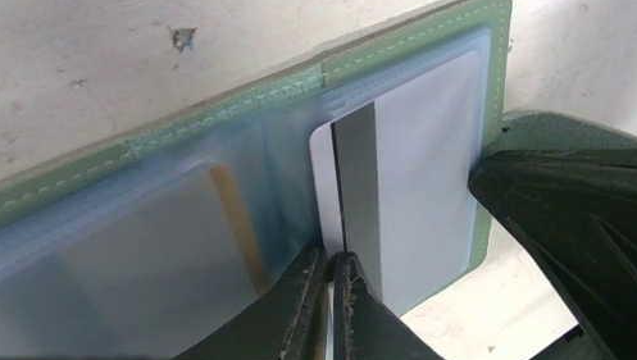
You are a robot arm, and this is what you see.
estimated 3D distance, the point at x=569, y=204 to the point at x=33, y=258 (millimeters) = 128
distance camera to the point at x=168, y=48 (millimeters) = 106
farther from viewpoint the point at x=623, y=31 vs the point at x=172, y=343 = point at x=623, y=31
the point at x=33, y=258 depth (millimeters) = 110
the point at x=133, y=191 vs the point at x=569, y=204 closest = point at x=133, y=191
